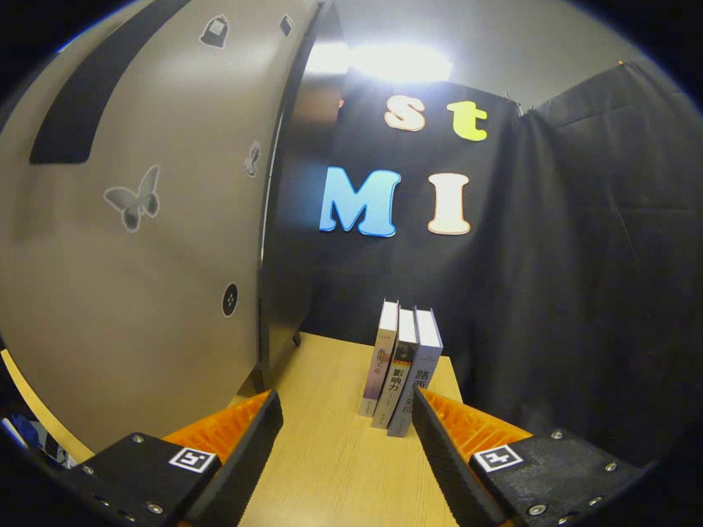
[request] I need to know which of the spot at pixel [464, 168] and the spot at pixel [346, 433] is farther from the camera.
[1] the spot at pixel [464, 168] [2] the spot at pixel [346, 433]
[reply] 1
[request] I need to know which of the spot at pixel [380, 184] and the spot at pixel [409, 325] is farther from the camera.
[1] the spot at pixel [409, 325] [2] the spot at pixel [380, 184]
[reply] 2
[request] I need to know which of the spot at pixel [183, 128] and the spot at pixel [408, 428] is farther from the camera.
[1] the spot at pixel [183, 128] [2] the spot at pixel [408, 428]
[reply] 2
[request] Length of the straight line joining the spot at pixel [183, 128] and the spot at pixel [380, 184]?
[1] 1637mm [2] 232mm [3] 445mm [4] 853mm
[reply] 4
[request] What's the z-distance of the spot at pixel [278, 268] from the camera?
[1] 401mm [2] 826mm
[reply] 1
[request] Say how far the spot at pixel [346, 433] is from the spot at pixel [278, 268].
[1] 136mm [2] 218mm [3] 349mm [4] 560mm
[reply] 3
